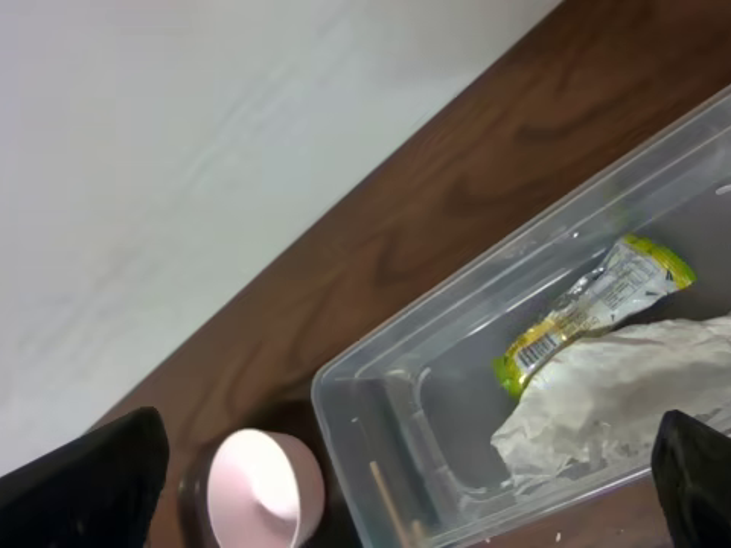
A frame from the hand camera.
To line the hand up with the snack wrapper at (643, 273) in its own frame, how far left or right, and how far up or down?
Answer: Right 145 millimeters, then down 54 millimeters.
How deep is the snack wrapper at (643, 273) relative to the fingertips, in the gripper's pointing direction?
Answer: 202 millimeters.
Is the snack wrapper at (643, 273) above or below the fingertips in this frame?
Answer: Above.
